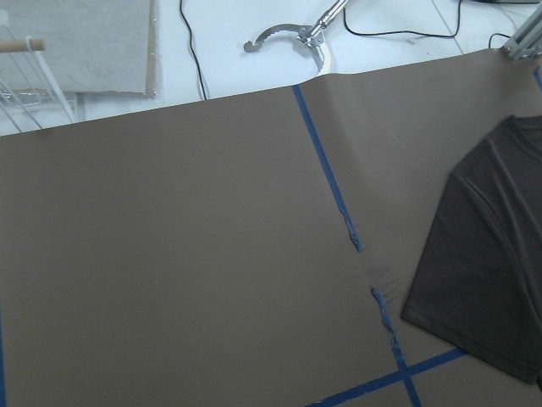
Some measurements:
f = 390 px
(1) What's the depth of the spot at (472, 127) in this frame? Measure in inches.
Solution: In this image, the depth of the spot at (472, 127) is roughly 22.9 in.
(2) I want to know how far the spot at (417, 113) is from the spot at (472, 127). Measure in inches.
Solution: The spot at (417, 113) and the spot at (472, 127) are 3.4 in apart.
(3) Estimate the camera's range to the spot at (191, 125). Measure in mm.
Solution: From the viewpoint of this photo, the spot at (191, 125) is 521 mm away.
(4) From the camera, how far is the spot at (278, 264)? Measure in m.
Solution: The camera is separated from the spot at (278, 264) by 0.467 m.
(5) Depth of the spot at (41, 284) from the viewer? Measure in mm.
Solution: From where the picture was taken, the spot at (41, 284) is about 425 mm away.
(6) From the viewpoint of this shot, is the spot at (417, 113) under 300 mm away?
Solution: nope
